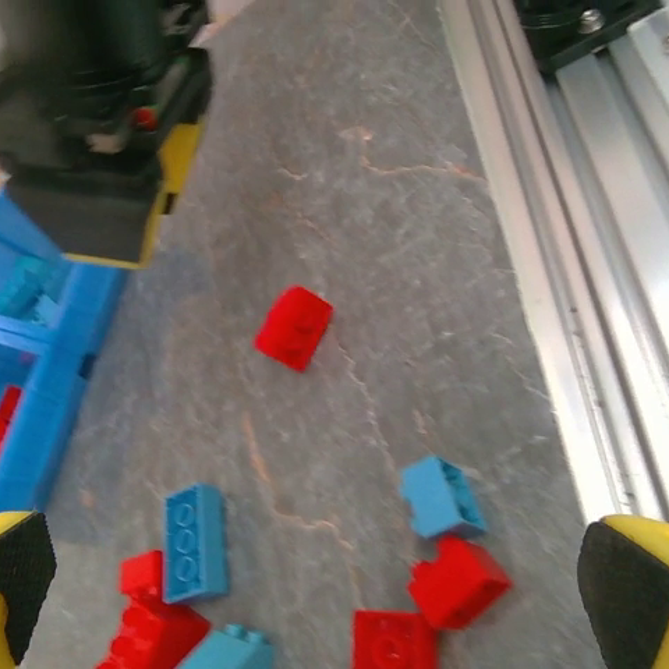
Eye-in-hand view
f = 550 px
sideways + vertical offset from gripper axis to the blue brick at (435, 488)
right 5.2 cm; down 9.3 cm
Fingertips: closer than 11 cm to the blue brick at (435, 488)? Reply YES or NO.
NO
